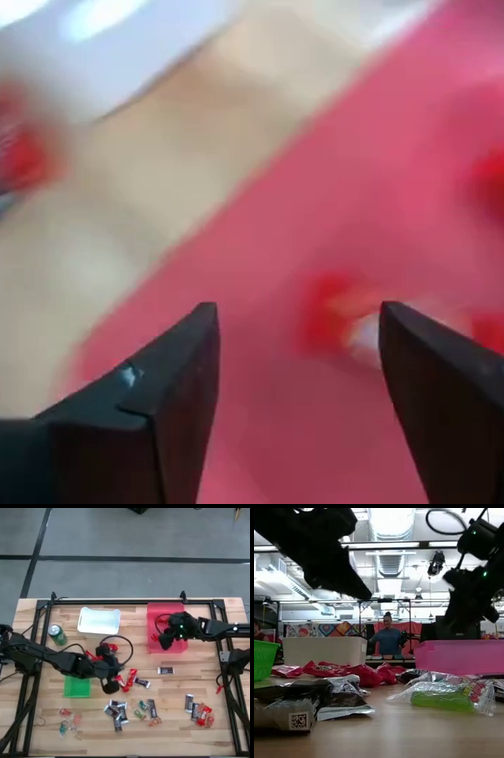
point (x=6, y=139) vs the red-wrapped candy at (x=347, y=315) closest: The red-wrapped candy at (x=347, y=315)
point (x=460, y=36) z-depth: 10 inches
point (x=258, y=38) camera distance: 11 inches
